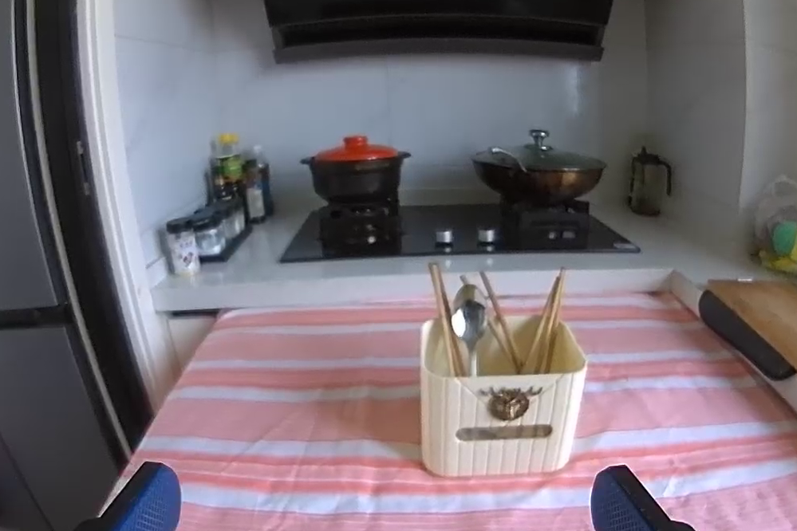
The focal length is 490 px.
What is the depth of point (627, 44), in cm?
115.6
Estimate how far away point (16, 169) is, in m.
0.721
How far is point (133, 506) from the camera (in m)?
0.083
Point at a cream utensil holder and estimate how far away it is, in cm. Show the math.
Pixel: (491, 424)
Edge pixels: (421, 397), (581, 400)
Size in pixels = √((581 − 421)² + (400 − 397)²) = 160 px
Actual size ≈ 15.7 cm
Depth = focal length × actual size ÷ size in pixels = 490 × 15.7 ÷ 160 = 48.1 cm
